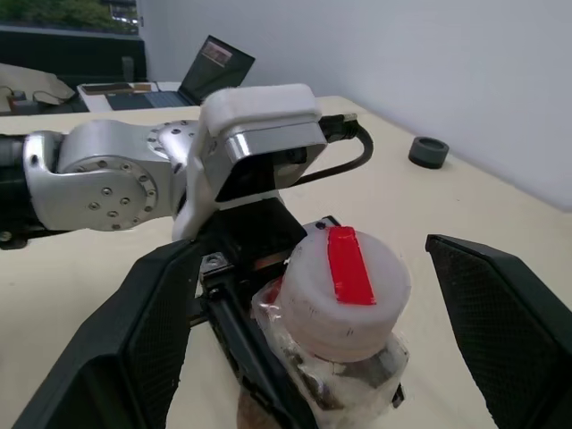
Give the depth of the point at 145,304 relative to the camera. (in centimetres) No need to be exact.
7 cm.

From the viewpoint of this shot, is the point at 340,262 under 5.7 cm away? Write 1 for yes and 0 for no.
0

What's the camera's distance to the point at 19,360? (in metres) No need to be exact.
0.24 m.

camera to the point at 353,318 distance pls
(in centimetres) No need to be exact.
11 cm.

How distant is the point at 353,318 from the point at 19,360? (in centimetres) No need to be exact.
26 cm.

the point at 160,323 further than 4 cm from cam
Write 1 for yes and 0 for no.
1

